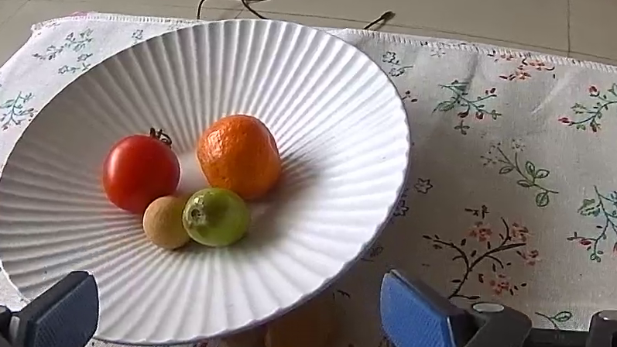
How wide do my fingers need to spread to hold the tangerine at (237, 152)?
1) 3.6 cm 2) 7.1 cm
1) 3.6 cm
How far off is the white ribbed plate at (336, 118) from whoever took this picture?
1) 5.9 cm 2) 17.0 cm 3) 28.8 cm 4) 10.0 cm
3) 28.8 cm
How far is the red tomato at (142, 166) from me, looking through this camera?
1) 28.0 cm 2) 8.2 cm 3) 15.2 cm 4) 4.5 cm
1) 28.0 cm
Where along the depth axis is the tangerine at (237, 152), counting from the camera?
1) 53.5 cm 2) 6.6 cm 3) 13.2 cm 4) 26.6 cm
4) 26.6 cm
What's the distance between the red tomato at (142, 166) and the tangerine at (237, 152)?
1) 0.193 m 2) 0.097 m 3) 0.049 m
3) 0.049 m
